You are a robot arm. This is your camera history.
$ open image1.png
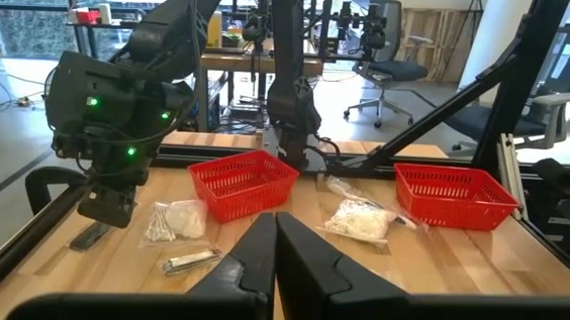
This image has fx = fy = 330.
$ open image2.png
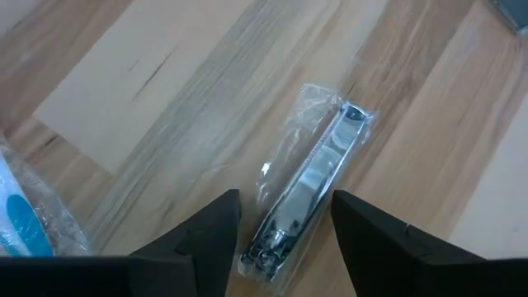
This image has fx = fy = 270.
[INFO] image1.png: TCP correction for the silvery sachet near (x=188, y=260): 3.5 inches left, 7.9 inches down
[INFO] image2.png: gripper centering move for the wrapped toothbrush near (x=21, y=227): 4.0 inches left, 0.2 inches down
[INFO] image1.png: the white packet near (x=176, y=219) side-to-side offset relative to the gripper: 4.6 inches left
